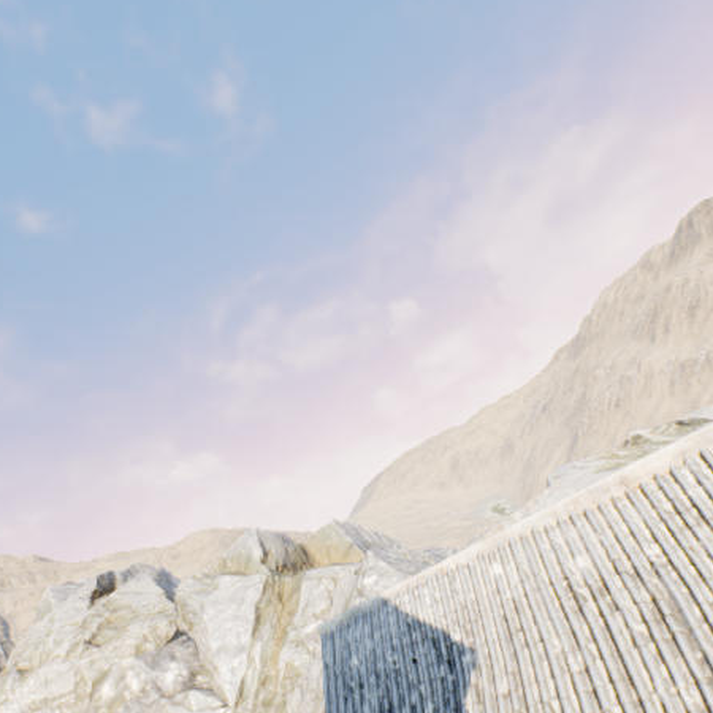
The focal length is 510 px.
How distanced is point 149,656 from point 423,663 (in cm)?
2701

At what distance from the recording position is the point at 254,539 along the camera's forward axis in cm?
3189

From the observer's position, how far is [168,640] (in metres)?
29.4

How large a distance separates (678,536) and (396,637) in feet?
13.6

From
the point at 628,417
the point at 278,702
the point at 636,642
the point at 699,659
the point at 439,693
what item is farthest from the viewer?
the point at 628,417

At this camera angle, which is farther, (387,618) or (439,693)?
(387,618)

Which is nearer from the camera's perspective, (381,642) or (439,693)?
(439,693)

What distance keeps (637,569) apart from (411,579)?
333 centimetres

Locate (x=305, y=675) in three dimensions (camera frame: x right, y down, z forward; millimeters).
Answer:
(-2734, 16602, 24754)

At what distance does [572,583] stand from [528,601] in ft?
2.07

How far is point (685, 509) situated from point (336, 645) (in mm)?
5745

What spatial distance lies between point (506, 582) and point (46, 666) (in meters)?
32.5

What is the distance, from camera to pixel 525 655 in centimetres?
621

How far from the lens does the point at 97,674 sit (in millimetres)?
27519

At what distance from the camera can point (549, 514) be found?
23.1 feet

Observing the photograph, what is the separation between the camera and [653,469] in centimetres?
647

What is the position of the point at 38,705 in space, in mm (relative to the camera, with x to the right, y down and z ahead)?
(-18383, 20222, 26318)

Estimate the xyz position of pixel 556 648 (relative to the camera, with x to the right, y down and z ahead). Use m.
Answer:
(2.38, 3.54, 6.00)

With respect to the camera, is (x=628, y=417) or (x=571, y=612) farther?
(x=628, y=417)

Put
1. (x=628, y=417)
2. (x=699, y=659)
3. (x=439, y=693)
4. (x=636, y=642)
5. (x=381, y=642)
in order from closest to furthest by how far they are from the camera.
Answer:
(x=699, y=659), (x=636, y=642), (x=439, y=693), (x=381, y=642), (x=628, y=417)

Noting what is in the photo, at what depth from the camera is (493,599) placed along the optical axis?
6860 mm

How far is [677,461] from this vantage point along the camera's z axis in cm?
635

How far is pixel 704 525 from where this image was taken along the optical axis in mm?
5751
